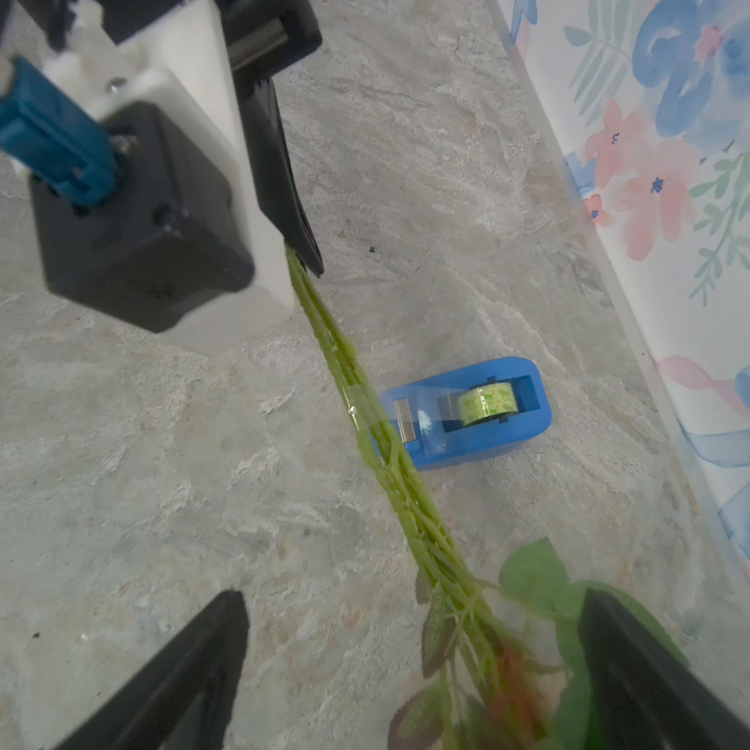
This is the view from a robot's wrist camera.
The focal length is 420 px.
Going 91 millimeters along the direction the fingers point: short of the roll @ (485, 402) still? Reply YES or NO.

YES

How far do I shift left or right to line up with the roll @ (485, 402)? In millimetres, please. Roughly is fine.

Just about 39 millimeters to the right.

